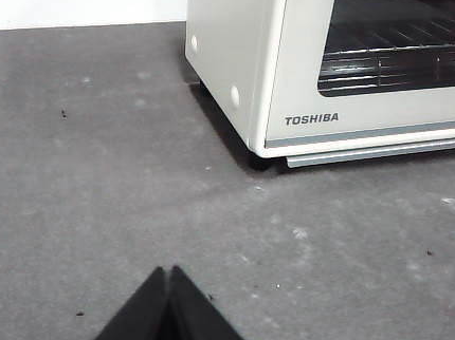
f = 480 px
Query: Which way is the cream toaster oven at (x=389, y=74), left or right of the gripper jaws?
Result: right
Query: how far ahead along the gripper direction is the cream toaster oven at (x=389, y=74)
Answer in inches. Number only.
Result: 9.3
